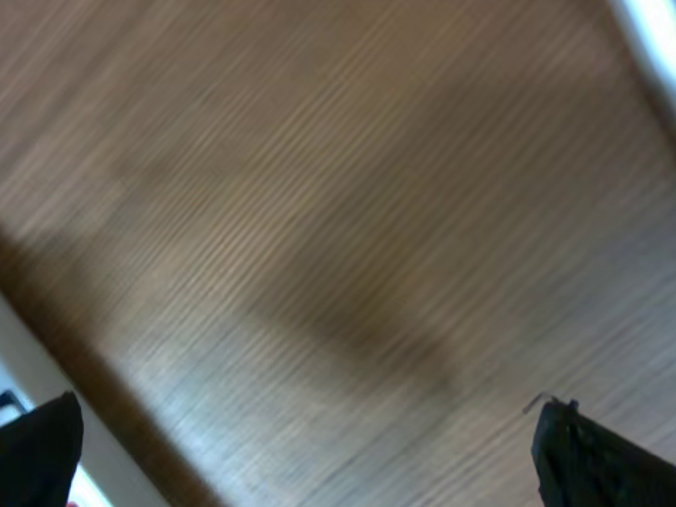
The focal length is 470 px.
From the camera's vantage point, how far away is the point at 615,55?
11.7 cm

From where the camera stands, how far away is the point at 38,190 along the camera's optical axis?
5.63 inches

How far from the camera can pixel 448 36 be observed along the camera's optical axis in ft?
0.41

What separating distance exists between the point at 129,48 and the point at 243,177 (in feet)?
0.18

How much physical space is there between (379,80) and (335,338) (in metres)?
0.07

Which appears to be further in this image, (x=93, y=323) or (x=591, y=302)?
(x=93, y=323)

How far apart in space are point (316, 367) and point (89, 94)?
10.8 cm

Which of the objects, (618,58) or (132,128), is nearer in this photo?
(618,58)

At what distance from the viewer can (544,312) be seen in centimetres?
12.0

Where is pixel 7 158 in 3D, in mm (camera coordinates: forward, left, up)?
(145, 107, 31)

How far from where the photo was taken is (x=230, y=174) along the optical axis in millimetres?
133

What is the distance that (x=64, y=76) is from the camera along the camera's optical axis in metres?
0.14

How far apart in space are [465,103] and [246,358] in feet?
0.30

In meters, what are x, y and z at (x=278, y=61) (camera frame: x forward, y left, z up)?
(0.131, 0.017, 0.054)

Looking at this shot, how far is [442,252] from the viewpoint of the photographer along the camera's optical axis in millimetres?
124

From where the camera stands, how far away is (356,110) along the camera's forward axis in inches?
5.01

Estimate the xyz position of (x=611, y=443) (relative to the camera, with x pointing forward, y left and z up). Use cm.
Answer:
(7.7, -4.3, -3.0)

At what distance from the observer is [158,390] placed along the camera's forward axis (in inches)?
5.38

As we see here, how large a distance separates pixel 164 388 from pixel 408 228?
0.09 metres

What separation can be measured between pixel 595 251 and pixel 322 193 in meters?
0.07
